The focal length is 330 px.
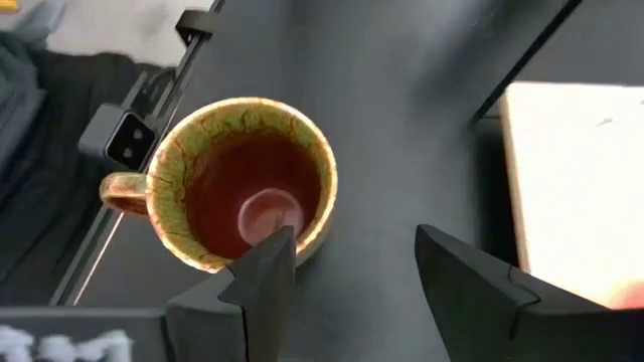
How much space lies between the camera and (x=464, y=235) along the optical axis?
273 mm

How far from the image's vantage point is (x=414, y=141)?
0.302 m

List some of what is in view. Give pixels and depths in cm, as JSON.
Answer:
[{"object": "brown mug", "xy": [239, 185], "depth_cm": 25.4}]

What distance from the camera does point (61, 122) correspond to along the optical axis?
1.747 ft

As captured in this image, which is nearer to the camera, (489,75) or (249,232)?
(249,232)

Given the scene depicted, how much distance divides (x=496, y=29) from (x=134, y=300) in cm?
43.3

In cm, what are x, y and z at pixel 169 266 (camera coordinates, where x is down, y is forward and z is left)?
(6.9, 26.3, 12.6)

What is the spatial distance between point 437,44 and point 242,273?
343 millimetres

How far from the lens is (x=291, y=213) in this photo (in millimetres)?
273

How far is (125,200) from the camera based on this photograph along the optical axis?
0.667ft

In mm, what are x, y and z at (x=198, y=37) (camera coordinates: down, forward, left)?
(-153, 341, 133)

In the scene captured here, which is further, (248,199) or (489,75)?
(489,75)

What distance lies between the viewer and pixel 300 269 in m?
0.263

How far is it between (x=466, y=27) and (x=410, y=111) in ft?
0.411

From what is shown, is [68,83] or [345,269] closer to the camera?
[345,269]

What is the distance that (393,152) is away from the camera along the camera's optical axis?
0.979 feet

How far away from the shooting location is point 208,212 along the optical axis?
0.740 ft

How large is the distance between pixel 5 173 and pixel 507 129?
0.628 m
